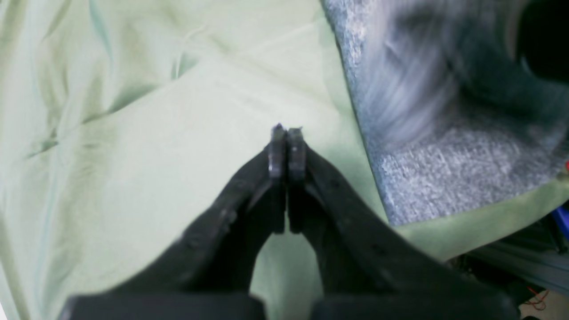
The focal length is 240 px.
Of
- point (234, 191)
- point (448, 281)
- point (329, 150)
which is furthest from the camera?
point (329, 150)

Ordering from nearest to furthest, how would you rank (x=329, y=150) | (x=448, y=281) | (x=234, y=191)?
(x=448, y=281)
(x=234, y=191)
(x=329, y=150)

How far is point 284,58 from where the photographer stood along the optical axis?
0.657 feet

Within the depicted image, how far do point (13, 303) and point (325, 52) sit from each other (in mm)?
366

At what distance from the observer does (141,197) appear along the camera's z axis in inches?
8.16

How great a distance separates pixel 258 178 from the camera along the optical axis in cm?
8.6

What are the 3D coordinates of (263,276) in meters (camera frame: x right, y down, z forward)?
(-0.020, 0.087, 0.184)

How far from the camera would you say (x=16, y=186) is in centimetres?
23.2

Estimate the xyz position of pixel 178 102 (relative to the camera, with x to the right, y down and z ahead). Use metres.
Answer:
(-0.097, -0.052, 0.210)

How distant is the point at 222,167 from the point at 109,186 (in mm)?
109

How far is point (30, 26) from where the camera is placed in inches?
9.79

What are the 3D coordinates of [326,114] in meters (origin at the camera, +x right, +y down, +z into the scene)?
(0.028, -0.037, 0.186)

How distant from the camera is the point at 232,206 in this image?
73 millimetres

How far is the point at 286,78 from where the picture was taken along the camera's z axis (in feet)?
0.646

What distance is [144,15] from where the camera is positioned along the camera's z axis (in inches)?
8.80

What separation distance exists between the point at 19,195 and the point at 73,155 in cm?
7.4

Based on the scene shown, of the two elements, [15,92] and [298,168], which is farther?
[15,92]

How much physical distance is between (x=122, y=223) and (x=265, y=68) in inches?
7.12

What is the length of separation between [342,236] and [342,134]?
0.418ft

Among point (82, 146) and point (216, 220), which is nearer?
point (216, 220)

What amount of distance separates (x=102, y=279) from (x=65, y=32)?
0.796 ft

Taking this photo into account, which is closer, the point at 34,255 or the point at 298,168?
the point at 298,168

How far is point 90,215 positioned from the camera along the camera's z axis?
0.213 metres
